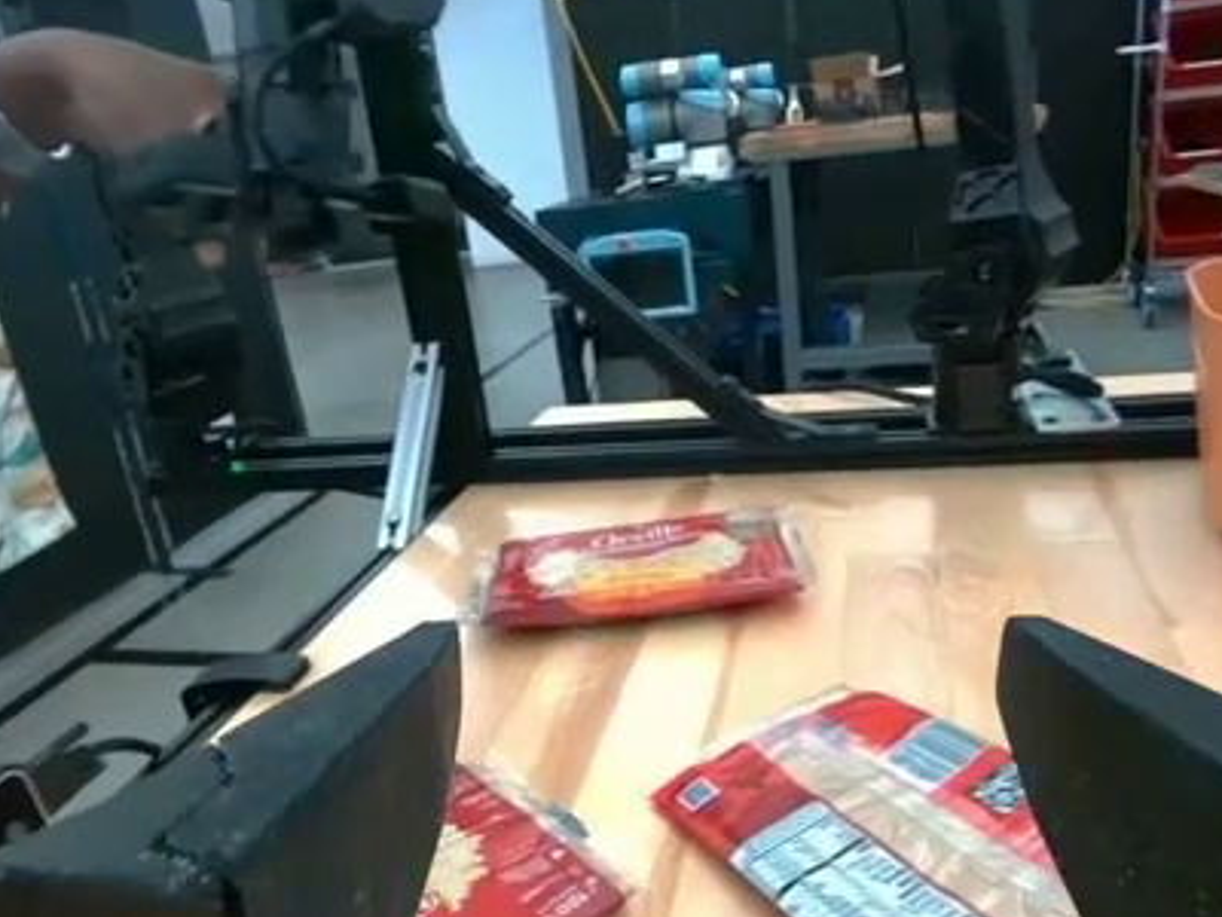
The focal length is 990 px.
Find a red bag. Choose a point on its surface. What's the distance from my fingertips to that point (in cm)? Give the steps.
Where the fingertips would meet: at (727, 656), depth ≈ 10.9 cm
Red bag: at (710, 560), depth ≈ 50.9 cm
Ahead = object depth - fingertip depth = 50.9 - 10.9 = 40.0 cm
Right of the fingertips ≈ 3.0 cm
Down from the fingertips ≈ 1.9 cm
Straight-line distance = √(ahead² + right² + down²) = √(40.0² + 3.0² + 1.9²) = 40.2 cm
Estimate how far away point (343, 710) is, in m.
0.08
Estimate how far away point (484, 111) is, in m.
4.46
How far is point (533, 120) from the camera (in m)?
4.40
